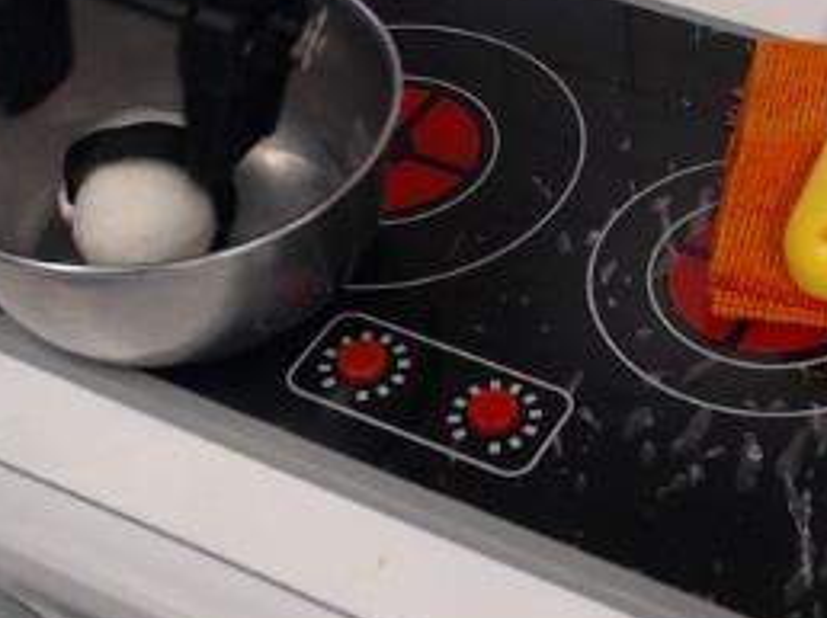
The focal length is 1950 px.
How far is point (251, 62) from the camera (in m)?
0.43
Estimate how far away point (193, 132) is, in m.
0.45
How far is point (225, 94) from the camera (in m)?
0.43
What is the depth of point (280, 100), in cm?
46.2
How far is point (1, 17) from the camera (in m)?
0.45
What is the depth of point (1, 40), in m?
0.46
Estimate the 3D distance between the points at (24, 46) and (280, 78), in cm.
6.4
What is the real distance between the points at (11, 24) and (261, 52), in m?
0.07
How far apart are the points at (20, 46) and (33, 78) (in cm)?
1.1
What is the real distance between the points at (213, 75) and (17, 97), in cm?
6.8
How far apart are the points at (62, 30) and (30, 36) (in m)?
0.01
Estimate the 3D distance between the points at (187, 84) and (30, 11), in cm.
5.5
